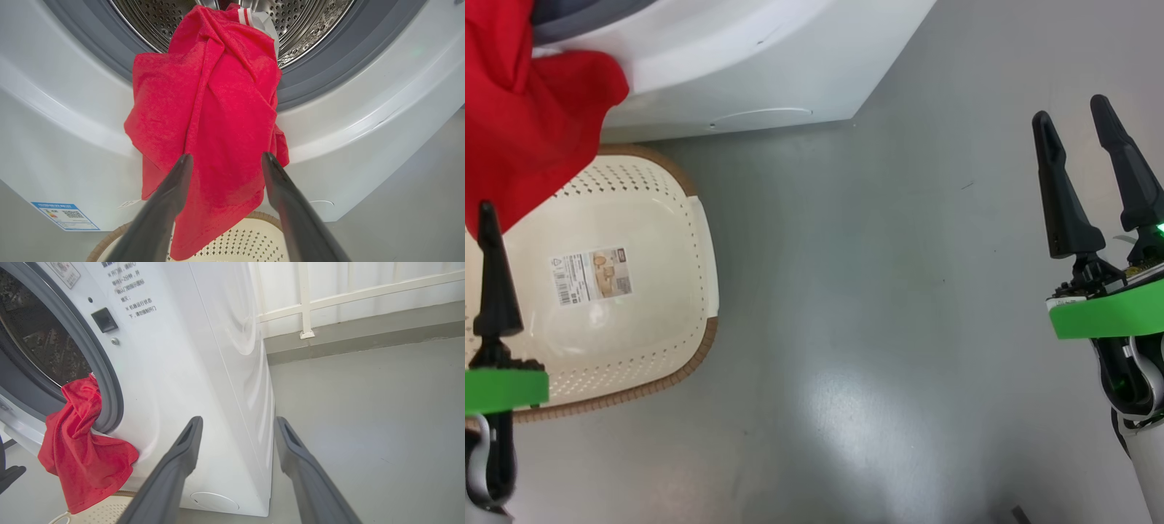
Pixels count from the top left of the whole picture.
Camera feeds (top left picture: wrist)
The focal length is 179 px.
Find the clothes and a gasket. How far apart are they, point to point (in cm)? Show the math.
Clothes: at (218, 109), depth ≈ 15.5 cm
Gasket: at (327, 73), depth ≈ 16.8 cm
Offset in the image plane ≈ 10.9 cm
Depth offset = 16.8 − 15.5 = 1.3 cm
Straight-line distance = √(offset in the image plane² + depth offset²) = √(10.9² + 1.3²) = 11.0 cm
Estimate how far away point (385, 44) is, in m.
0.15
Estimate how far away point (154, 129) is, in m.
0.14
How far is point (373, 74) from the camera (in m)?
0.17
